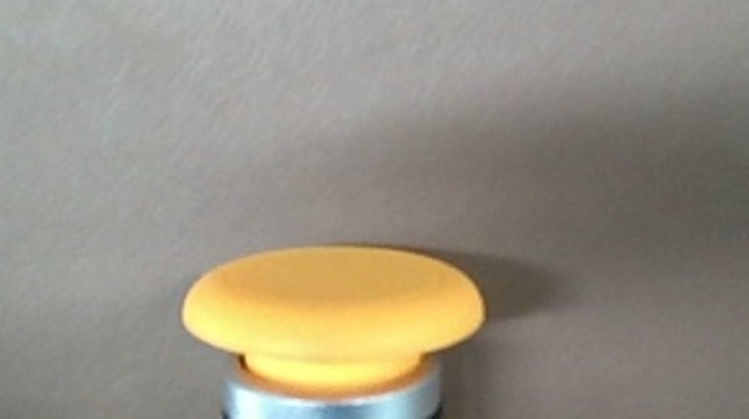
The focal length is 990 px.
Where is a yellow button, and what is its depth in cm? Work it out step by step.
Position in the image: (323, 320)
Opposite edges: (185, 321), (481, 321)
Span in pixels = 481 − 185 = 296 px
True span ≈ 3.8 cm
Distance = focal length × true span / span in pixels = 990 × 3.8 / 296 = 12.7 cm
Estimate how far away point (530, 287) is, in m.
0.146
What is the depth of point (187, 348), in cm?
15.5
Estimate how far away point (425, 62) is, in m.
0.143
